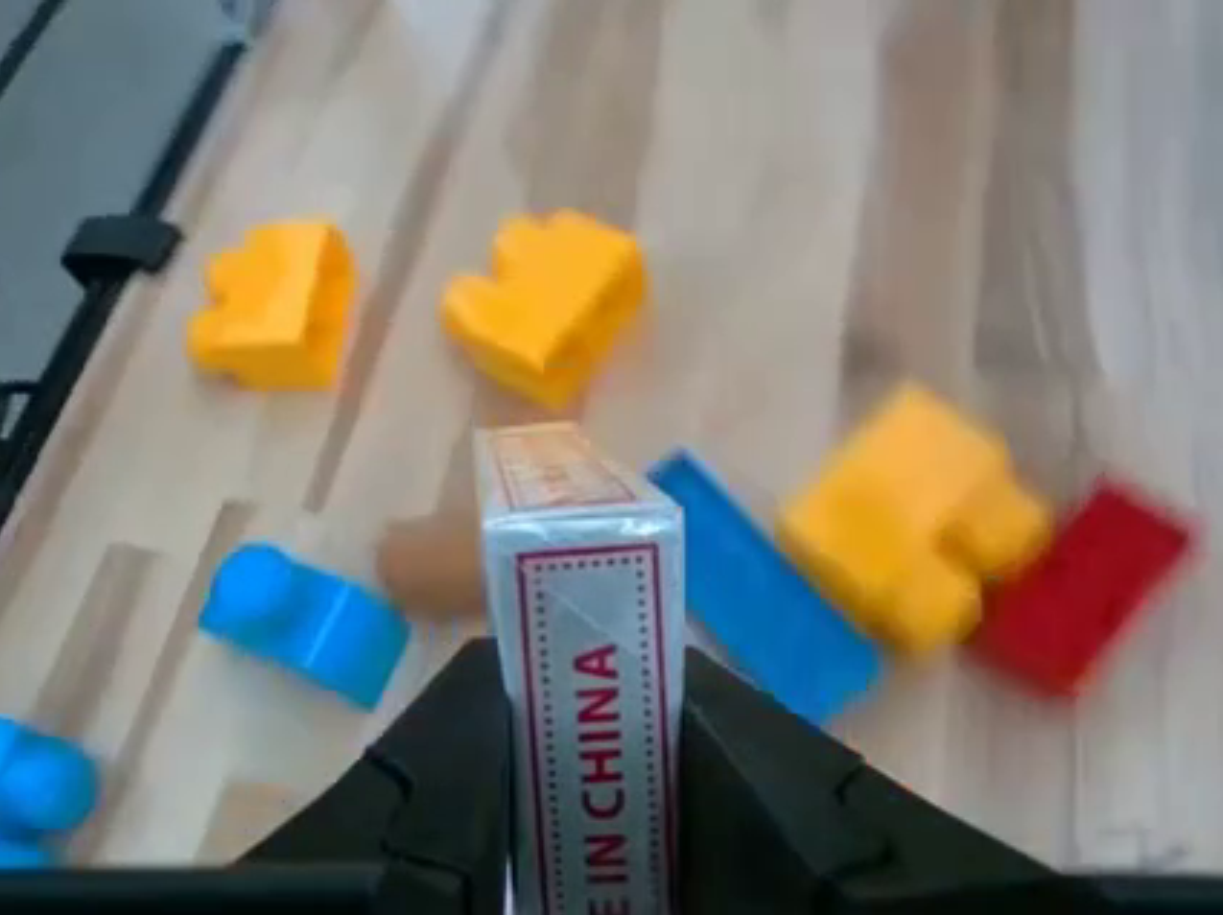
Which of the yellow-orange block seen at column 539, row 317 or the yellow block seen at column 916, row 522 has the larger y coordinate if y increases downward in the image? the yellow block
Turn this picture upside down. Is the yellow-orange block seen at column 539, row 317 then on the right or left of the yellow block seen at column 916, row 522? right
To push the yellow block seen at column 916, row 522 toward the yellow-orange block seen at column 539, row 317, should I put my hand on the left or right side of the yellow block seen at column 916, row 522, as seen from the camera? right
